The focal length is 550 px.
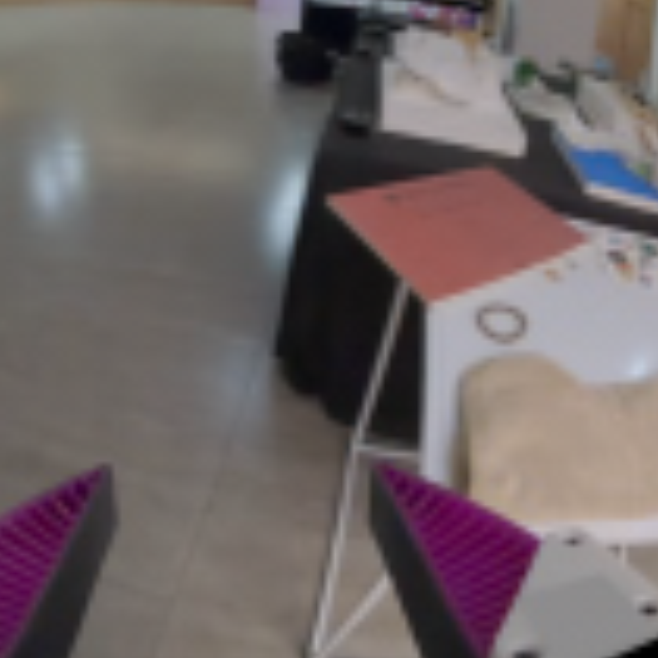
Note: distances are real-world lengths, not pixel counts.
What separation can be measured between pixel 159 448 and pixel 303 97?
8.973 feet

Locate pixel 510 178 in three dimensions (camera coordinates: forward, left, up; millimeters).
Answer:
(1069, -386, 300)

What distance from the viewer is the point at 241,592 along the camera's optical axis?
3.868 ft

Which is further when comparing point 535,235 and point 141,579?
point 141,579

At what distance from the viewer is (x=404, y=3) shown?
352.0 cm

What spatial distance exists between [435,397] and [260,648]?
0.846 metres

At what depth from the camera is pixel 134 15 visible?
16.092ft

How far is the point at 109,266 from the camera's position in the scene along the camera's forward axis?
1.946m

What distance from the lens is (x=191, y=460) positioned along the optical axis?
142.0 centimetres

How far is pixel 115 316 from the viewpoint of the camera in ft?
5.786

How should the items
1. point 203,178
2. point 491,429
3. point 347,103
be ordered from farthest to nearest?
point 203,178 → point 347,103 → point 491,429

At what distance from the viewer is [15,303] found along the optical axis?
1728 mm

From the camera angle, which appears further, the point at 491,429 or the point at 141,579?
the point at 141,579

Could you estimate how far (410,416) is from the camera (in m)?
1.427

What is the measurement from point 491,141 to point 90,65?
3648 millimetres

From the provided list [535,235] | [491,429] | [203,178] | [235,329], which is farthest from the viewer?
[203,178]

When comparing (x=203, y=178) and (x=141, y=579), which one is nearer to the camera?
(x=141, y=579)

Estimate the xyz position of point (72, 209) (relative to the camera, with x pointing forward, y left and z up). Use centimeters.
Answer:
(218.2, 112.0, 51.2)

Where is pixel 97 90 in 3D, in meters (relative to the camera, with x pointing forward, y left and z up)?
(3.216, 1.538, 1.600)

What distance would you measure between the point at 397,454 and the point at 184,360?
709mm

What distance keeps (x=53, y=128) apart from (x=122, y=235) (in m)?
1.261

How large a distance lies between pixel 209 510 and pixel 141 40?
4.324 meters

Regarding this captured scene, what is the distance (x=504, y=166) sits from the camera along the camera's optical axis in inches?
43.76
